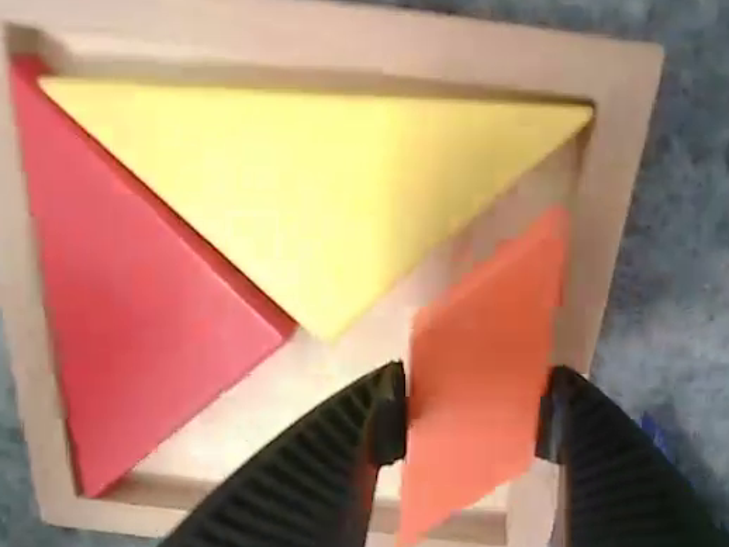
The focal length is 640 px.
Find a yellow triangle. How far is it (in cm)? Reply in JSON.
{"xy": [311, 173], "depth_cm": 11.7}
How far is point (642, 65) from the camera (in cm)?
10.7
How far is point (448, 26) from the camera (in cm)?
10.6
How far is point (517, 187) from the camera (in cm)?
12.2
